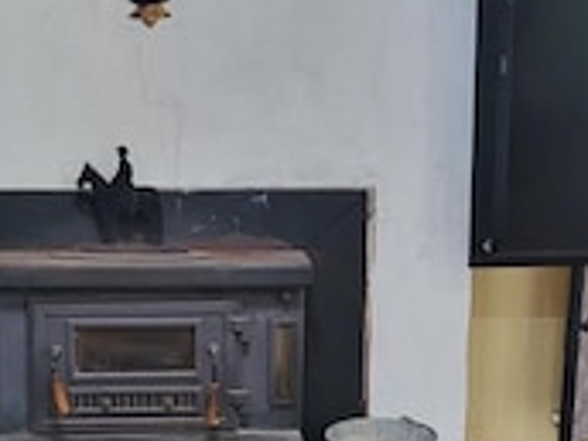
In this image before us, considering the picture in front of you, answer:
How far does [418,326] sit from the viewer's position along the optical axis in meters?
3.88

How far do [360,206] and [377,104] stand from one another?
24 centimetres

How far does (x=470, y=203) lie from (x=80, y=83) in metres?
0.94

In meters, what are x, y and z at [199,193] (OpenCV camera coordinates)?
(-0.22, -0.06, 3.78)

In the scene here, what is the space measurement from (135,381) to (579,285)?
3.48 feet

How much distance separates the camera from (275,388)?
3.74 metres

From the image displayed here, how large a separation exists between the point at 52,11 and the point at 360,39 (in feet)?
2.29

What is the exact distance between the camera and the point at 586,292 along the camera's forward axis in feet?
13.2

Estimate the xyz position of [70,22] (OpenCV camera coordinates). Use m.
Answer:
(-0.51, -0.45, 3.68)

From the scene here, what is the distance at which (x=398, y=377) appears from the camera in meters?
3.91

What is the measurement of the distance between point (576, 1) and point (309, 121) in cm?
65

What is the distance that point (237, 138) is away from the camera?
12.3 feet

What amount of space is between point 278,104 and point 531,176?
1.95ft

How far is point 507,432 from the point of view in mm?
4197

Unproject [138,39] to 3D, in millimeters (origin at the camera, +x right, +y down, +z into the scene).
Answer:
(-353, -409, 3696)

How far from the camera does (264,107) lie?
3.76m

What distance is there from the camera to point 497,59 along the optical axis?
3573mm

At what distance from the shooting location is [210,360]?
3.70 m
